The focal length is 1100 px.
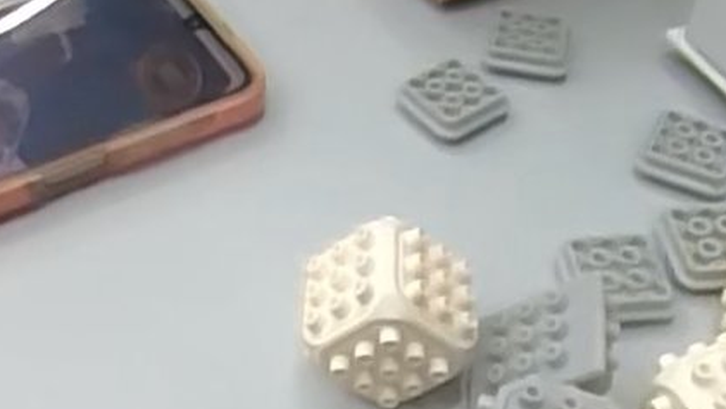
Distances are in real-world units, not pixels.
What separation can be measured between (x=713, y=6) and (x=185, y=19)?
0.166 meters

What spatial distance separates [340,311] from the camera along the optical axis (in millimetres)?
252

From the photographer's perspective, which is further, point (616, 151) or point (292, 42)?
point (292, 42)

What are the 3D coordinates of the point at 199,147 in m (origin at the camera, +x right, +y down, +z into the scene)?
(-0.049, -0.017, 0.329)

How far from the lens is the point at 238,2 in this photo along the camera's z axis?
387 millimetres

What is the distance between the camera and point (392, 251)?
254 millimetres

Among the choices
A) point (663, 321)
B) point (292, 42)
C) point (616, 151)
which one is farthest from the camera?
point (292, 42)

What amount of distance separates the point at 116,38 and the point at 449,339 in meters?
0.162

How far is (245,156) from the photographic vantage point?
0.332 m

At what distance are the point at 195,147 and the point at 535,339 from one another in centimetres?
12.3

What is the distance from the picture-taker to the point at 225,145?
33.2 centimetres

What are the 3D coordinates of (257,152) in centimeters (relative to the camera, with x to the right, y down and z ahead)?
(-3.2, -1.6, 33.3)

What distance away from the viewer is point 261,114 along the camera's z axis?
33.7cm

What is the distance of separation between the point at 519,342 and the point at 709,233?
0.074 m

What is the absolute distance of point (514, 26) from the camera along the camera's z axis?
36.3 cm

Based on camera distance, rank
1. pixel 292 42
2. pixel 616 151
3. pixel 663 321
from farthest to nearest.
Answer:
1. pixel 292 42
2. pixel 616 151
3. pixel 663 321

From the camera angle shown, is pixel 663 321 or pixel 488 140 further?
pixel 488 140

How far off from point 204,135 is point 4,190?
0.060 m

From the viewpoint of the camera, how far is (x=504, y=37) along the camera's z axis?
362mm

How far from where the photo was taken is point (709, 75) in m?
0.354

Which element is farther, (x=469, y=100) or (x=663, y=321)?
(x=469, y=100)

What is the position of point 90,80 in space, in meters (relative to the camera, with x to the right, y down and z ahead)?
(-0.084, -0.038, 0.339)

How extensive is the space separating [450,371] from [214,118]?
0.382 feet
